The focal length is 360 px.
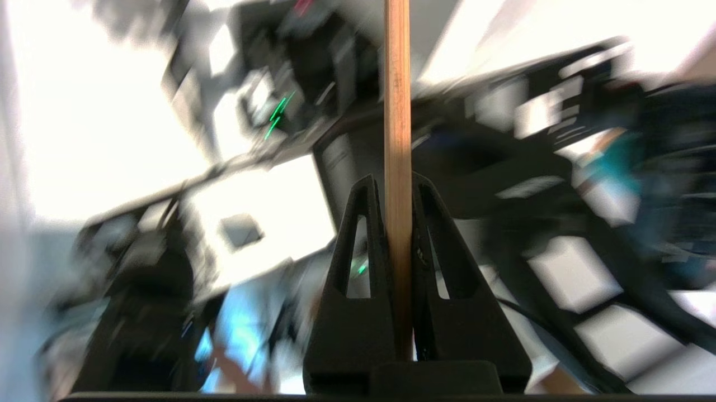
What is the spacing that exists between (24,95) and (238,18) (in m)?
0.509

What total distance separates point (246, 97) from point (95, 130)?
419 mm

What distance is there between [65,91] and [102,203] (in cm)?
29.4

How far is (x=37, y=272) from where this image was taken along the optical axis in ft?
3.290

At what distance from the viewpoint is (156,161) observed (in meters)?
0.939

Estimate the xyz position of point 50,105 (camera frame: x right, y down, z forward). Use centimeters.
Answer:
(-66.8, -22.1, 78.7)

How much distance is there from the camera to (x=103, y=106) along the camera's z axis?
821mm

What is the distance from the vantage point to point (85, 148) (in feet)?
2.814

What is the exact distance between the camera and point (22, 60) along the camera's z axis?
0.729 m

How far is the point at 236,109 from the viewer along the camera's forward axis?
718 millimetres

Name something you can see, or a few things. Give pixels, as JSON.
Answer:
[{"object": "light wooden chopstick", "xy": [397, 111]}]

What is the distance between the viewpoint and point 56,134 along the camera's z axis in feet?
2.691

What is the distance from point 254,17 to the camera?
64.8 cm

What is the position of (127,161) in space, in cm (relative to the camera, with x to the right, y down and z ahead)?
(-57.9, -11.2, 91.3)

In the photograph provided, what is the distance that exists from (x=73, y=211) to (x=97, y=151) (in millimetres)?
192
